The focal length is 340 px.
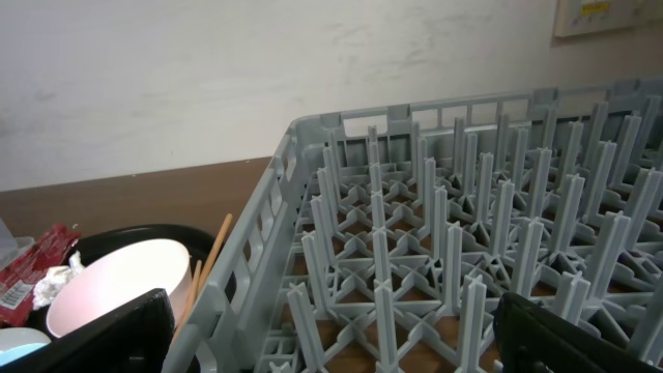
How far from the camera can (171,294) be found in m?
0.282

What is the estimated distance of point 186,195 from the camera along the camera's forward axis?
555 millimetres

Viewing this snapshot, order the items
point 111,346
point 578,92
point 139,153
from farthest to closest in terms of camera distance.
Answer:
1. point 139,153
2. point 578,92
3. point 111,346

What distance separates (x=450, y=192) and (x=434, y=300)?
184 millimetres

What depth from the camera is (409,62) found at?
1.826 ft

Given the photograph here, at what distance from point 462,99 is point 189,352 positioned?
426 millimetres

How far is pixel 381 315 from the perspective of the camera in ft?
0.682

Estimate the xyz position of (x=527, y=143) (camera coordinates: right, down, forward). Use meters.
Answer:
(0.255, -0.054, 0.427)

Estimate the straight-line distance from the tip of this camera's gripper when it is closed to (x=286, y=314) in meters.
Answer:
0.223

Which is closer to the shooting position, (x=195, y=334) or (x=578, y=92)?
(x=195, y=334)

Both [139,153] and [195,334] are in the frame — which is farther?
[139,153]

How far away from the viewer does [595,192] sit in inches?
13.01

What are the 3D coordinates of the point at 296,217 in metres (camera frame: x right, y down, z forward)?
(-0.039, 0.039, 0.413)

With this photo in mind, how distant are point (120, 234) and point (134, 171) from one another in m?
0.273

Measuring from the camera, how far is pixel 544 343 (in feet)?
0.239

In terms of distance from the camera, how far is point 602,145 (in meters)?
0.311

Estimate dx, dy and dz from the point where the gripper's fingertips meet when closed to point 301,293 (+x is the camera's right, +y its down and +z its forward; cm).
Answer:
(-1.6, 3.2, 11.1)

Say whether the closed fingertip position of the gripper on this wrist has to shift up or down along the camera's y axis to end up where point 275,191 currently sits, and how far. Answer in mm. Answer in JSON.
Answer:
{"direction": "up", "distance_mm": 29}

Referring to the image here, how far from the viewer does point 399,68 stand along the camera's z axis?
22.11 inches

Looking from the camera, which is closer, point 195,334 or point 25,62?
point 195,334

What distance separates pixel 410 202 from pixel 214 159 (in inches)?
16.04

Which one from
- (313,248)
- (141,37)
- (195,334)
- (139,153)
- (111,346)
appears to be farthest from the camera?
(139,153)

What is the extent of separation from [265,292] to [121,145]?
530 mm

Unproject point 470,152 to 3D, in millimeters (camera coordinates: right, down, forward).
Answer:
(178, -41, 420)

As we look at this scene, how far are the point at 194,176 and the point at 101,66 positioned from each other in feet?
0.792

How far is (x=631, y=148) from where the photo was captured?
359 millimetres

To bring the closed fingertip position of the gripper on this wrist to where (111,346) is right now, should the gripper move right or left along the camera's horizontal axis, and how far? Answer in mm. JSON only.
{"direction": "left", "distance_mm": 46}
